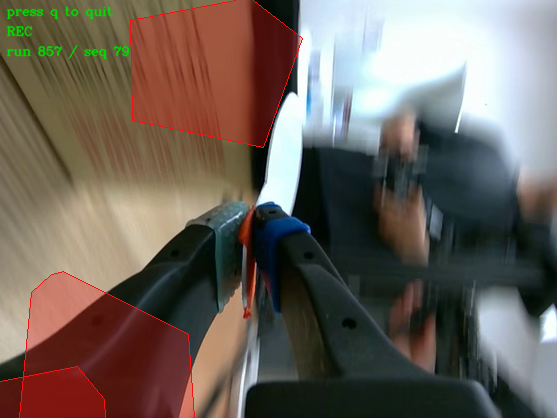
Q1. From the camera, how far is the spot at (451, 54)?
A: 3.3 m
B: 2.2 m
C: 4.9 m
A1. B

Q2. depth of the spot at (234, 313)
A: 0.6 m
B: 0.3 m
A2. A

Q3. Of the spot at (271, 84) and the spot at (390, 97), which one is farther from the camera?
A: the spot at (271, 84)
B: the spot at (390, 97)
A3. B

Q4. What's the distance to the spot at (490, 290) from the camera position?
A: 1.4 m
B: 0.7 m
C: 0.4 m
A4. B

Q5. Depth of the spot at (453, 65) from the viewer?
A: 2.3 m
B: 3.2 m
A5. A

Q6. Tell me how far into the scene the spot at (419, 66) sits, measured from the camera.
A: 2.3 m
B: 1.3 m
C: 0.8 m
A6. A

